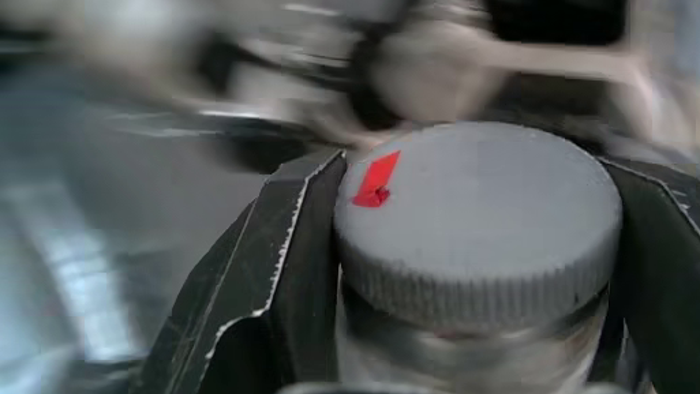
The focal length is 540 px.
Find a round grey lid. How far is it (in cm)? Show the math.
Position in the image: (478, 228)
Opposite edges: (336, 227), (618, 227)
Span in the image = 618 − 336 = 282 px
Physical span ≈ 4.2 cm
Distance from the camera = focal length × physical span / span in the image = 540 × 4.2 / 282 = 8.0 cm
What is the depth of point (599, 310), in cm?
8.2
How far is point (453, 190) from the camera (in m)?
0.088
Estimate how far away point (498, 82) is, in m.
0.152
